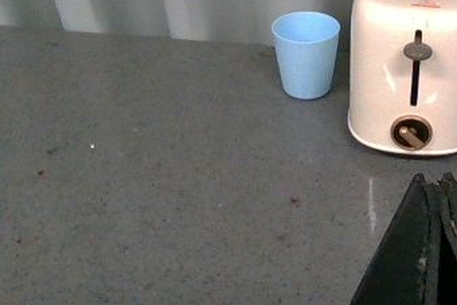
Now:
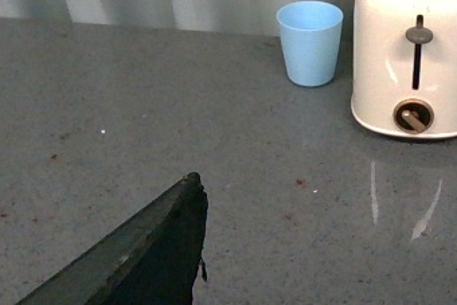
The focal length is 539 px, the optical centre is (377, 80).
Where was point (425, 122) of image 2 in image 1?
[423, 139]
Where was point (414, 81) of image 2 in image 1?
[412, 97]
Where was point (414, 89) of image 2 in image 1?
[412, 105]
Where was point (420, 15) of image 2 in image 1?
[418, 30]
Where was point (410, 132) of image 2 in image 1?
[408, 149]
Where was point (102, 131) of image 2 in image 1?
[92, 145]
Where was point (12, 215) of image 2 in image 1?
out of view
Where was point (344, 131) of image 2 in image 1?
[340, 146]
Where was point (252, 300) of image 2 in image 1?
out of view
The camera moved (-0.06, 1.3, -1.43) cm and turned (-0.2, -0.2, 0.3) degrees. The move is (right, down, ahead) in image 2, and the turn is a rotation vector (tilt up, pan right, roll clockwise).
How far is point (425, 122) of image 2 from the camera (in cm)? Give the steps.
Match in image 1: (423, 139)
Lens distortion: small
With the camera's turn undone = (423, 139) rotated by (0.2, 0.2, -0.3) degrees = (425, 137)
Parallax in y = 137 − 122 = 15 px
Pixels from centre = 137 − 80 = 57 px
Depth = (focal length × move down − pixels from centre × move ahead) ÷ parallax = (539 × 1.3 − 57 × (-1.43)) ÷ 15 = (700.7 − (-81.51)) ÷ 15 = 782.21 ÷ 15 = 52.1 cm
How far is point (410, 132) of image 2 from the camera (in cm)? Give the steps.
Match in image 1: (408, 149)
Lens distortion: small
With the camera's turn undone = (408, 149) rotated by (0.2, 0.2, -0.3) degrees = (410, 147)
Parallax in y = 147 − 132 = 15 px
Pixels from centre = 147 − 80 = 67 px
Depth = (focal length × move down − pixels from centre × move ahead) ÷ parallax = (539 × 1.3 − 67 × (-1.43)) ÷ 15 = (700.7 − (-95.81)) ÷ 15 = 796.51 ÷ 15 = 53.1 cm
